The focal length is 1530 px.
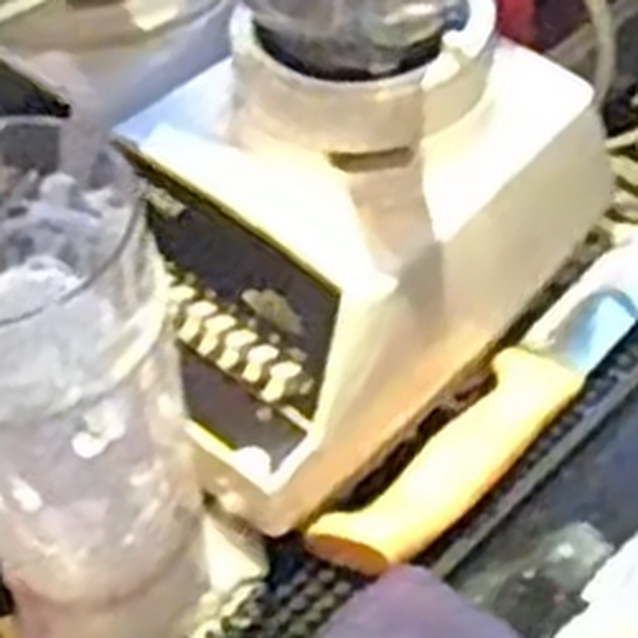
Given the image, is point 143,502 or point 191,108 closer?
point 143,502

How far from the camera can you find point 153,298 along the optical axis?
1.594 ft

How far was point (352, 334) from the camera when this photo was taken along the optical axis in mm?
570

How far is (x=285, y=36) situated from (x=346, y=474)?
0.173m

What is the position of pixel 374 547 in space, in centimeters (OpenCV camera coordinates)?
(2.2, 8.8, 60.3)

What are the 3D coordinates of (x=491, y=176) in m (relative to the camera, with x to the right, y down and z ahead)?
(0.068, -0.056, 0.598)

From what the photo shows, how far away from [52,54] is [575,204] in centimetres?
24.0

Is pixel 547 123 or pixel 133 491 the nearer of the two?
pixel 133 491

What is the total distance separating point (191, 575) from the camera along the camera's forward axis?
608 millimetres

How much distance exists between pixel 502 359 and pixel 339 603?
0.425 ft

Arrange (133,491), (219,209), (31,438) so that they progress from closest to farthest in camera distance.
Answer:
(31,438) < (133,491) < (219,209)

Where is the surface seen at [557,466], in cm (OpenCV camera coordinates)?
(10.0, 6.1, 65.0)

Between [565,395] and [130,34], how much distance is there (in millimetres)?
249

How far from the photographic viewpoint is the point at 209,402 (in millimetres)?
610

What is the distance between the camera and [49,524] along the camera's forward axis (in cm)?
52.6

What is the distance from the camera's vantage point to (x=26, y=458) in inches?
18.98

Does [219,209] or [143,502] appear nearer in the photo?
[143,502]

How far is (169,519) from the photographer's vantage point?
21.91 inches

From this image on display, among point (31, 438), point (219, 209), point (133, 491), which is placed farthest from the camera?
point (219, 209)

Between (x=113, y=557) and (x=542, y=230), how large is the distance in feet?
0.744

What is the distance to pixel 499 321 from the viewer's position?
2.135 ft

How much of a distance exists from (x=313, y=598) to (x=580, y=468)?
0.128m

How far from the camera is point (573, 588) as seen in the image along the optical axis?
0.614 metres
